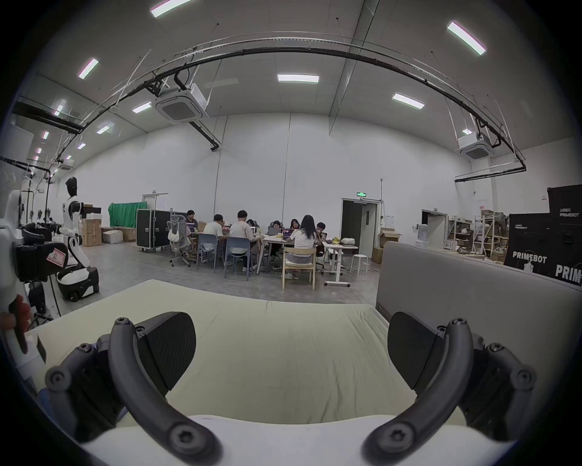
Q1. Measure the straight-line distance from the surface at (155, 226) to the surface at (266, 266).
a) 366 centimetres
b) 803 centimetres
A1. a

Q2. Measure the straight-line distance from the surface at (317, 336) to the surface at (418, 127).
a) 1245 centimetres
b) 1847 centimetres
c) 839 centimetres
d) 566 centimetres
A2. c

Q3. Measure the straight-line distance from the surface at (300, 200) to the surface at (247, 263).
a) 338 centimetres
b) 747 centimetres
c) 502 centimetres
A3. a

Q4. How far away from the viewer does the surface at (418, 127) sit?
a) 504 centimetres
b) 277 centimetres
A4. a

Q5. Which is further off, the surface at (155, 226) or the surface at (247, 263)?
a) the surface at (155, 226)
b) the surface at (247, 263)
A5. a

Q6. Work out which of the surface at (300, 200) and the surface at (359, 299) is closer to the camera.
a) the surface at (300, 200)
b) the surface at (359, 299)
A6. b

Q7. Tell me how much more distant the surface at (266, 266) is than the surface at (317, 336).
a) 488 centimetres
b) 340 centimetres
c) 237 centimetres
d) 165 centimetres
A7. b

